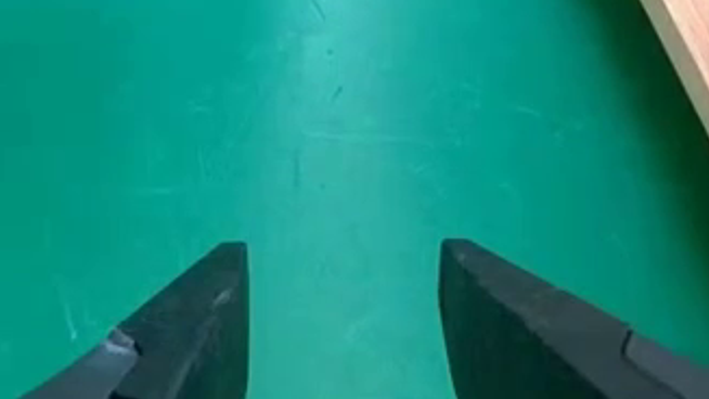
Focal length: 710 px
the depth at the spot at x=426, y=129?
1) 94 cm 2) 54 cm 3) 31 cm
3
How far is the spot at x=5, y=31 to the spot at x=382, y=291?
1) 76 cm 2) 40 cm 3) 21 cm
3
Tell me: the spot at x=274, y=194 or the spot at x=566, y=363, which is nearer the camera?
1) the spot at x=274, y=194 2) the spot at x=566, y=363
2
